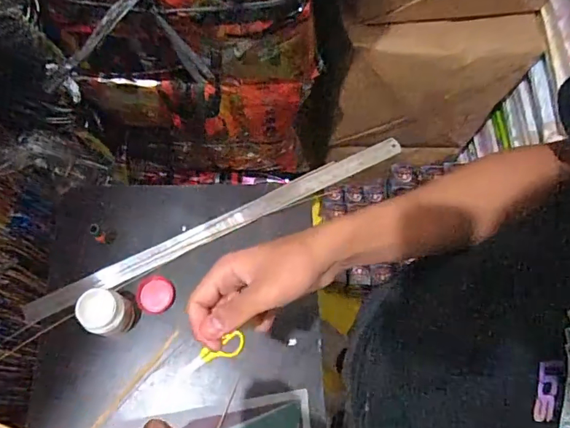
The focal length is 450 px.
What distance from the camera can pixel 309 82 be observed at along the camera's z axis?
0.758 m

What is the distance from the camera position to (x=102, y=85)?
76.2 centimetres

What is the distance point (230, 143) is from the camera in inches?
36.52

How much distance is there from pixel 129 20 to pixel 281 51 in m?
0.216

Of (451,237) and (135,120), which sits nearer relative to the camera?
(451,237)

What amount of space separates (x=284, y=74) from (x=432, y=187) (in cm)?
38.9

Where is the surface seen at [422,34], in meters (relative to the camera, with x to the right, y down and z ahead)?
(0.267, -0.349, 0.893)

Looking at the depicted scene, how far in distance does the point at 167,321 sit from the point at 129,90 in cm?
40.7

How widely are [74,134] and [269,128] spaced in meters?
0.473

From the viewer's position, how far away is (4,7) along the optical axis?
0.672 meters

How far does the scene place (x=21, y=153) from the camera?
727 mm

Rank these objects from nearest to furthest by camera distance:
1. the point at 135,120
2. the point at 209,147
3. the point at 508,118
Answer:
the point at 135,120 → the point at 209,147 → the point at 508,118

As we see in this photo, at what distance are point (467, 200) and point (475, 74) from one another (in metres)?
0.640

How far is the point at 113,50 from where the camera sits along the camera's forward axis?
662 mm

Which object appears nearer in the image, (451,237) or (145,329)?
(451,237)

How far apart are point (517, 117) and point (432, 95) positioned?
19.4 centimetres

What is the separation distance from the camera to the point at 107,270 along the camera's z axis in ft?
2.135

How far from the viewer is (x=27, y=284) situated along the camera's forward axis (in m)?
0.748

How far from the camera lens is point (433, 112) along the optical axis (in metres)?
1.049

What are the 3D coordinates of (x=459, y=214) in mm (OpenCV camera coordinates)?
(152, 1, 403)

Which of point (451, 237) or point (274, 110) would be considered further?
point (274, 110)

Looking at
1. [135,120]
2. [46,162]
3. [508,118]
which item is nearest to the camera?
[46,162]

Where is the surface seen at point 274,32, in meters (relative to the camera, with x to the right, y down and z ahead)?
(-0.015, -0.251, 0.625)
